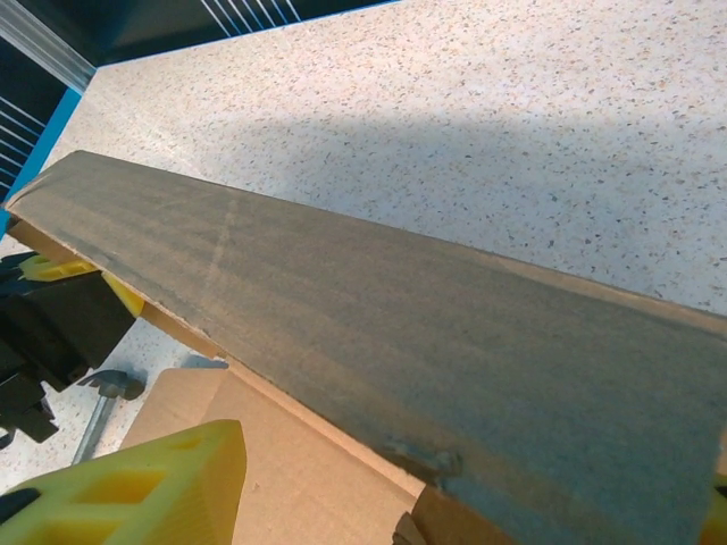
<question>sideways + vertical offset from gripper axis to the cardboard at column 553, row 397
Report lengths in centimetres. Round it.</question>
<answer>right 3; up 2</answer>
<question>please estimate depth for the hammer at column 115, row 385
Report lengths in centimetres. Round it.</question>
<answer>36</answer>
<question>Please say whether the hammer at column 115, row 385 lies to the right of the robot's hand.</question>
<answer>no</answer>
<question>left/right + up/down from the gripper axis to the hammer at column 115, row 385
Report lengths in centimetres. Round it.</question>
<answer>left 21; down 17</answer>
